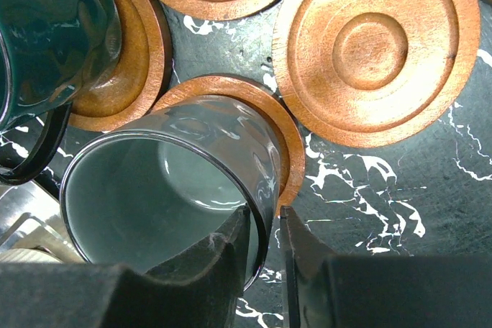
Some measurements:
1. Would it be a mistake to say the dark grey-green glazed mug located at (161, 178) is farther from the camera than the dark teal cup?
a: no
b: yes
a
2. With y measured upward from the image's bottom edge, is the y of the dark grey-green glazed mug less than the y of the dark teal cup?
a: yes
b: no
a
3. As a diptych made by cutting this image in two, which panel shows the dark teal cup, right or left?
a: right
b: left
b
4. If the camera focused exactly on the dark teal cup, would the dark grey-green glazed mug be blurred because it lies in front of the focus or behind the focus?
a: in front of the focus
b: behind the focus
b
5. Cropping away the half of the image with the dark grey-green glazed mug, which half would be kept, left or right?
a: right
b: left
a
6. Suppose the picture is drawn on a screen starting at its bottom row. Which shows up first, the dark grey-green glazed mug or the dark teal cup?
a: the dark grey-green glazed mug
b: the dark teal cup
a
